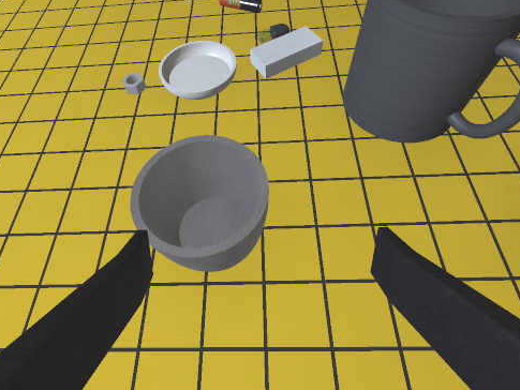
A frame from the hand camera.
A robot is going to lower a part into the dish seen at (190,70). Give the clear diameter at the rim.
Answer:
7.0 cm
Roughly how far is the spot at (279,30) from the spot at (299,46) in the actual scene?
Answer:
3.9 cm
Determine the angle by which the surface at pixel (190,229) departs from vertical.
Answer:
90 deg
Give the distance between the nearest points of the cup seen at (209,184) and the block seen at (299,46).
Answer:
12.6 cm
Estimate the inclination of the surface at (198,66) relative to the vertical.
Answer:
90 deg
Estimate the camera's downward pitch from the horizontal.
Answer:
61 deg
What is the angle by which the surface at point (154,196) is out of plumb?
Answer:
5 deg
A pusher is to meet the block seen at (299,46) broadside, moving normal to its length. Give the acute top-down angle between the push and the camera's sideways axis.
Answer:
63 deg
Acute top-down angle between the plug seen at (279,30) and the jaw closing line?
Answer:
19 deg
